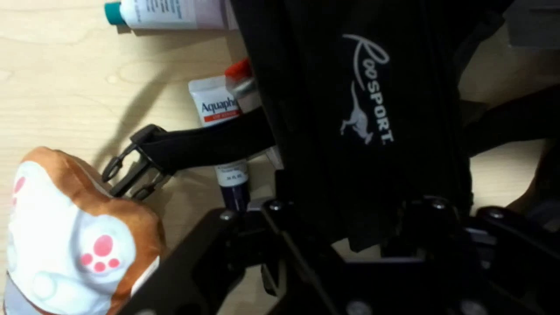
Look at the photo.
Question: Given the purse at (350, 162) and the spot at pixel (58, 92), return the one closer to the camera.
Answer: The purse at (350, 162)

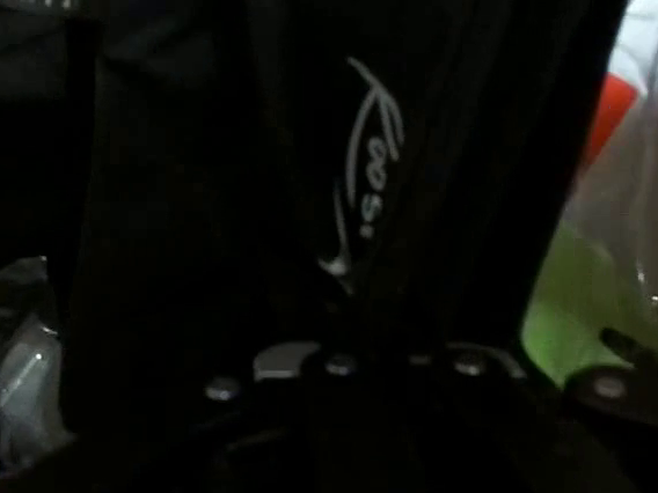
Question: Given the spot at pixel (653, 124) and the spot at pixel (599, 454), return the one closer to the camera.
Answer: The spot at pixel (599, 454)

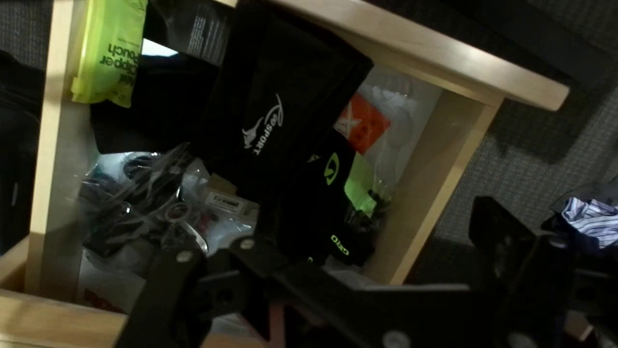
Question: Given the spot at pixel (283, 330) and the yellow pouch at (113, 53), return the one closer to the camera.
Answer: The spot at pixel (283, 330)

